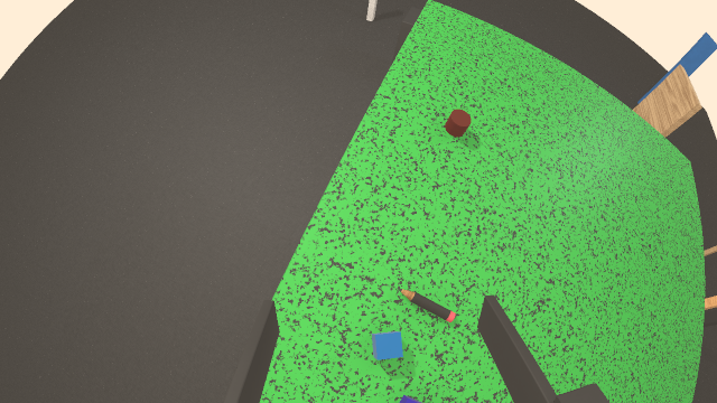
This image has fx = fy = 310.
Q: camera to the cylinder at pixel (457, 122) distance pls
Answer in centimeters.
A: It's roughly 52.5 cm from the lens.
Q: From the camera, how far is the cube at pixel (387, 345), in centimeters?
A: The camera is 37.7 cm from the cube at pixel (387, 345).
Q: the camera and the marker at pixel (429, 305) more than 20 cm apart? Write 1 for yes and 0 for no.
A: 1
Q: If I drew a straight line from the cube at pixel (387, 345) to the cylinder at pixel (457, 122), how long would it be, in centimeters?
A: Close to 38.7 cm.
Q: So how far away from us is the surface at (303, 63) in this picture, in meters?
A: Somewhere near 1.766 m.
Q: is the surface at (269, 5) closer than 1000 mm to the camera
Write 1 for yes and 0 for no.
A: 0
